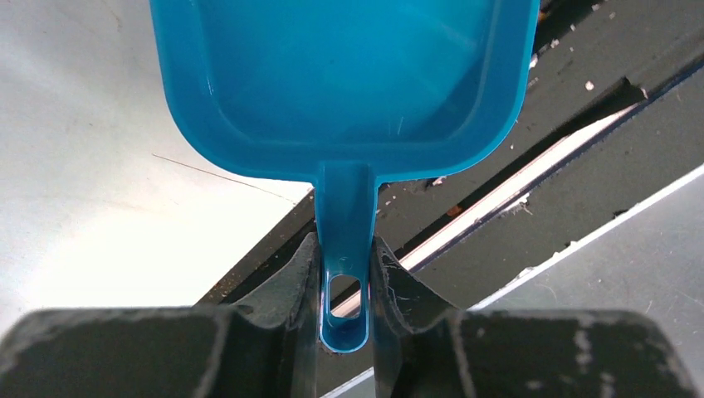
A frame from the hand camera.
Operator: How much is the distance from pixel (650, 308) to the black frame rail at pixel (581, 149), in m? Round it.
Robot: Roughly 0.17 m.
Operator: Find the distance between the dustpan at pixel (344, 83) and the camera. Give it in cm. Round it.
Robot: 13 cm or so.
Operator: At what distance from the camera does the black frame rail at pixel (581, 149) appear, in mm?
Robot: Around 188 mm.
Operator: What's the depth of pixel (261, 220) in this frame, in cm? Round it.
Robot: 21 cm from the camera.
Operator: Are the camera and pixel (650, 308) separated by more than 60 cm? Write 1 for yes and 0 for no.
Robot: 0
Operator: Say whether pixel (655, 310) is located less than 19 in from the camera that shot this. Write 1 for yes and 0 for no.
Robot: 1
